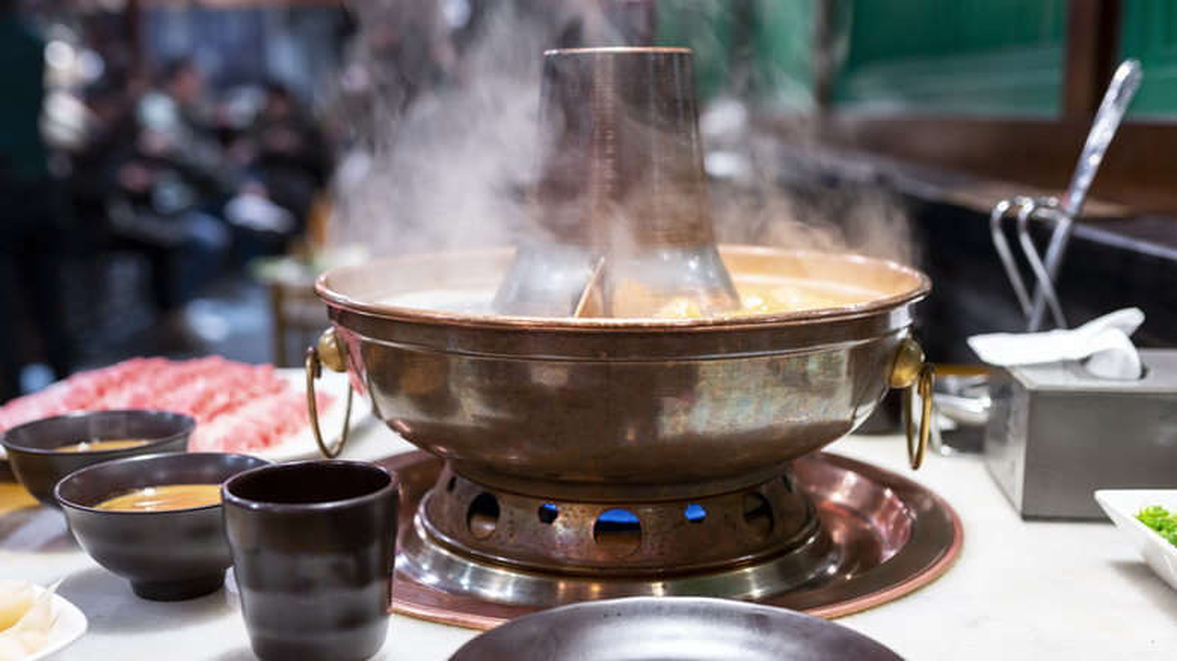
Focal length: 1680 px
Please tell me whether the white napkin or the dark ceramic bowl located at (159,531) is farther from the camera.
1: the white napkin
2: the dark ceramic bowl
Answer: 1
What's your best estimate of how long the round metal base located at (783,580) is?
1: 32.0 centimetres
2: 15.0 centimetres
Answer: 1
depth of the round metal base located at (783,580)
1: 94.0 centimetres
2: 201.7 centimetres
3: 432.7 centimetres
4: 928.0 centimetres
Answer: 1
